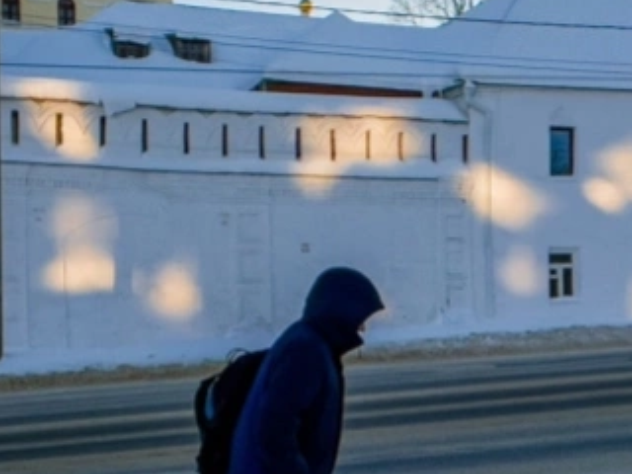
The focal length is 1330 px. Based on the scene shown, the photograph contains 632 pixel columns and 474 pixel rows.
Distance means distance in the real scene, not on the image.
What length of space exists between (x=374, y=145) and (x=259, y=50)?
7.02 meters

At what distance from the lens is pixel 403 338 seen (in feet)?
80.9

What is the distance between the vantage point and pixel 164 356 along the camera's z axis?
22687 mm

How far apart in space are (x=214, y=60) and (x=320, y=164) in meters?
7.18

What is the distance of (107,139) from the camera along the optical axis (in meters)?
25.2

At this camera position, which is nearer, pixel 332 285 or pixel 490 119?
pixel 332 285

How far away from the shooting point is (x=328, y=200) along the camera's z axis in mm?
27113

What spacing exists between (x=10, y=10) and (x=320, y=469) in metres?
50.0

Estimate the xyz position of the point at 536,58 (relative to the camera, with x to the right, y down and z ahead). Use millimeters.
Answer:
(5172, -4185, 31512)

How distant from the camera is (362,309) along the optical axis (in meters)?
4.66

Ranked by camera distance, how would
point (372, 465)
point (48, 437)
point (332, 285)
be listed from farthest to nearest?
1. point (48, 437)
2. point (372, 465)
3. point (332, 285)

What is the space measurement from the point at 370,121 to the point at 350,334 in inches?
920

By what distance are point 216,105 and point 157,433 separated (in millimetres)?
13914

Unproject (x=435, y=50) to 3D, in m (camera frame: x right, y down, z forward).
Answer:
(2.91, -4.53, 32.71)

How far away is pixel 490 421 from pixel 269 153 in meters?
14.7

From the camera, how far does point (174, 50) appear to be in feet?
107

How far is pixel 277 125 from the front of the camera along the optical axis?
26.9 m

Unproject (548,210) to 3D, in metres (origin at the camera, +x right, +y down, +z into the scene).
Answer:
(5.24, -0.60, 30.11)

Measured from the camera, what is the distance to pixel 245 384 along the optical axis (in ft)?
15.2

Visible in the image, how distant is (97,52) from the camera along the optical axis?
31378 mm

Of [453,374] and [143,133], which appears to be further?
[143,133]

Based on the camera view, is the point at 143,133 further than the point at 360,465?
Yes

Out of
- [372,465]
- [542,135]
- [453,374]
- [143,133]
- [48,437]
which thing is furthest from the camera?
[542,135]
